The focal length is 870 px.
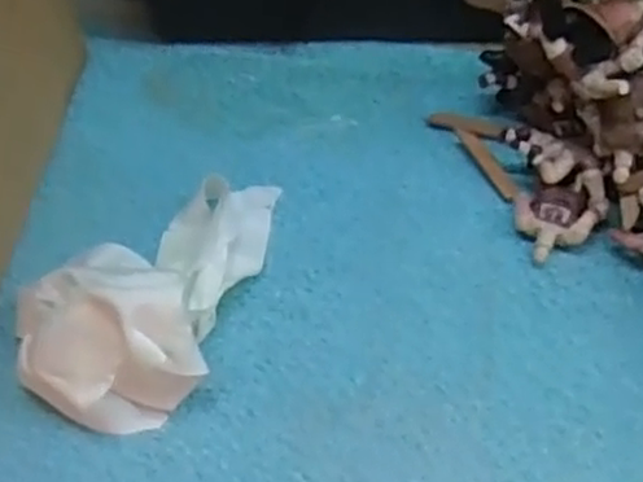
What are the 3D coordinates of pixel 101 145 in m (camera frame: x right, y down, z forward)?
(-0.112, -0.048, 0.439)

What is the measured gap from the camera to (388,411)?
1.163 ft

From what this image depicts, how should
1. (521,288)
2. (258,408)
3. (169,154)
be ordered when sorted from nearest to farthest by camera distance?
(258,408)
(521,288)
(169,154)

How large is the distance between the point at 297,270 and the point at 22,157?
137 millimetres

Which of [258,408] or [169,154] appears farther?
[169,154]

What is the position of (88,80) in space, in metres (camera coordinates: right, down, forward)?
(-0.125, -0.086, 0.465)

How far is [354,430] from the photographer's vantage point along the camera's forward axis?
0.349 m

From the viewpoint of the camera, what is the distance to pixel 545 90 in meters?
0.416

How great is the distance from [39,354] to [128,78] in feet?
0.632

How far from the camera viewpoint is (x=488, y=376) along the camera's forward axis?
1.198ft

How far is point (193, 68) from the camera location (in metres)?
0.472

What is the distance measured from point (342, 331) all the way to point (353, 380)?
0.024 m

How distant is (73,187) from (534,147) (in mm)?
220

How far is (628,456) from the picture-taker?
0.345 m

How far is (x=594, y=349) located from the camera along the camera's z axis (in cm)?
37.4

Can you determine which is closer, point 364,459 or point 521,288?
point 364,459

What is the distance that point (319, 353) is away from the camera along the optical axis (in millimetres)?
370

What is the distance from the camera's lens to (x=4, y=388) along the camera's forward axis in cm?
35.6

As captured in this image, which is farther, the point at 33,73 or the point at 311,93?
the point at 311,93

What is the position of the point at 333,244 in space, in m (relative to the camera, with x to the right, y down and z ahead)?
(0.006, 0.001, 0.402)

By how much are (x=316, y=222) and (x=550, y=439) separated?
0.465 ft

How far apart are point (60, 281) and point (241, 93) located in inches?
6.63

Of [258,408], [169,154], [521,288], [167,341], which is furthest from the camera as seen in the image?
[169,154]
